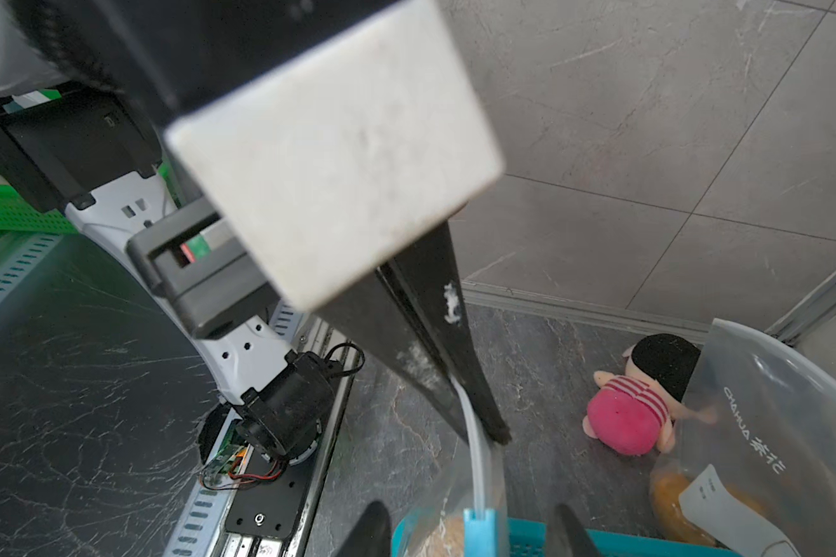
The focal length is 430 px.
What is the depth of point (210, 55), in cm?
3.9
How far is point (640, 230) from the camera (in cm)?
64.7
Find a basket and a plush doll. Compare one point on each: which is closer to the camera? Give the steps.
Basket: at (7, 209), depth ≈ 58.2 cm
Plush doll: at (633, 411), depth ≈ 52.8 cm
Comparison: 52.8 < 58.2
Closer: plush doll
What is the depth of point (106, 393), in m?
0.50
